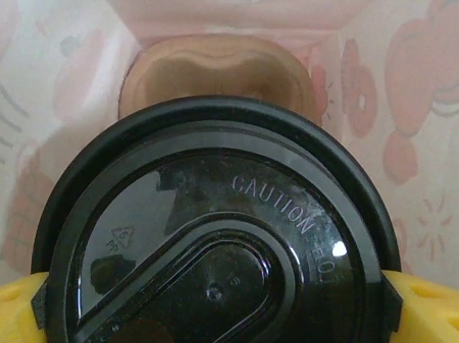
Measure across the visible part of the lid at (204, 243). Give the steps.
Physical span ≈ 8.2 cm
Endpoints: (36, 243), (395, 243)
Apparent span = 395 − 36 = 359 px
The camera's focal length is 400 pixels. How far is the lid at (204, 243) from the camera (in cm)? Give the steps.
Distance = focal length × physical span ÷ apparent span = 400 × 8.2 ÷ 359 = 9.1 cm
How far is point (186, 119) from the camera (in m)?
0.10
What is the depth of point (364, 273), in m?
0.08
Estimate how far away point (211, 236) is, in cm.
8.5
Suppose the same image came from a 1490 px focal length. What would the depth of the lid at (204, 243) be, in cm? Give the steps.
Distance = focal length × physical span ÷ apparent span = 1490 × 8.2 ÷ 359 = 34.0 cm
